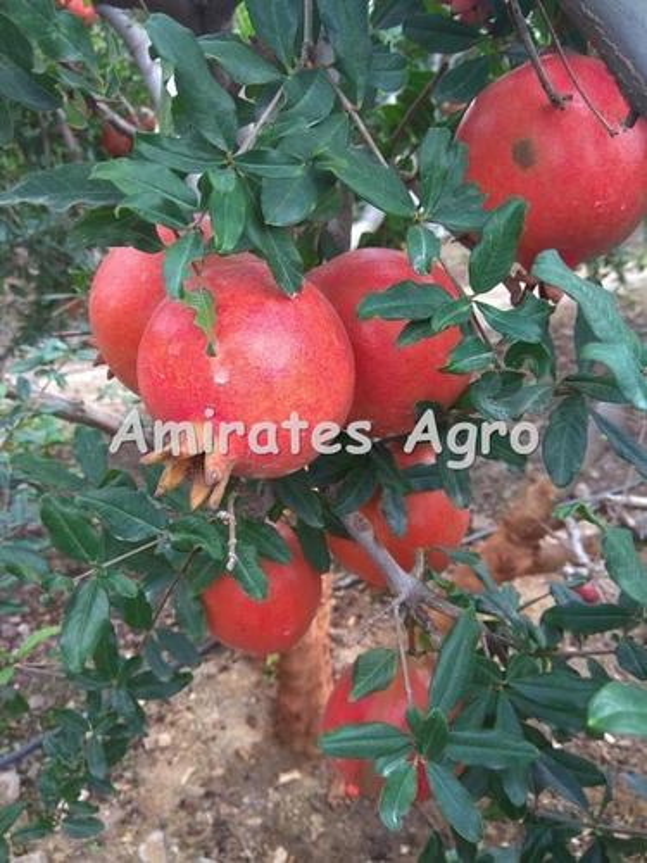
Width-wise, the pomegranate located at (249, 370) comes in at 84 millimetres.
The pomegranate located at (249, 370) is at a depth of 520 millimetres.
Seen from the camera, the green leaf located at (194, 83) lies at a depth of 503 millimetres.
